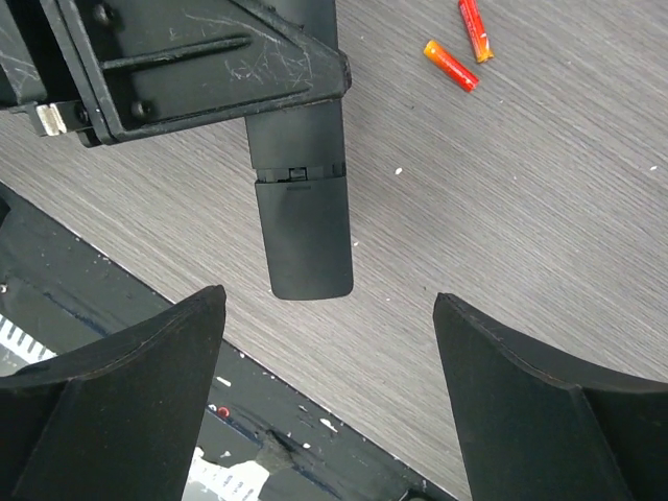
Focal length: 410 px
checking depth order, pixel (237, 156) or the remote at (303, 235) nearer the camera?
The remote at (303, 235)
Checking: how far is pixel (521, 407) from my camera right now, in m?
0.081 m
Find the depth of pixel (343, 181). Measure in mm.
167 mm
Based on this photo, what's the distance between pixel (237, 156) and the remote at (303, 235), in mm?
162 mm
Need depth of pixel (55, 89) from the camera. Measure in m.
0.128 m
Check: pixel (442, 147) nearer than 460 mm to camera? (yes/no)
Yes
